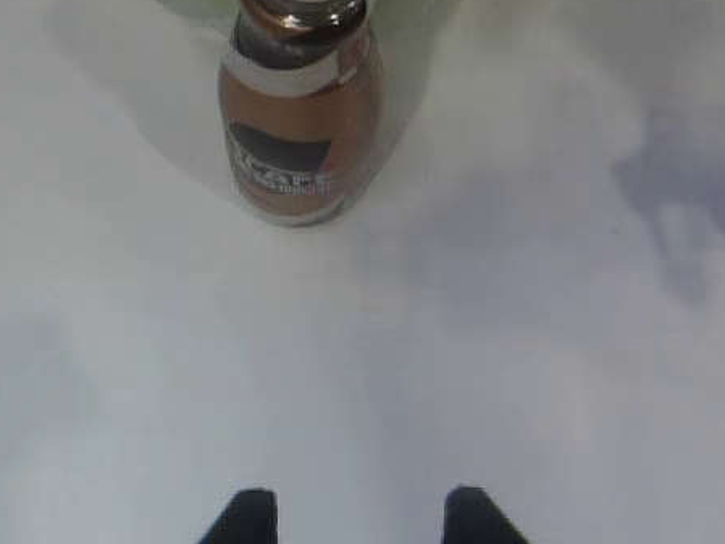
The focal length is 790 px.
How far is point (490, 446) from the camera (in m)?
0.33
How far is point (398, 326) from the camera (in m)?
0.34
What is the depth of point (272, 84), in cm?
23.7
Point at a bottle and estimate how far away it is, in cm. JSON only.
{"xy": [302, 73], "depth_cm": 23.0}
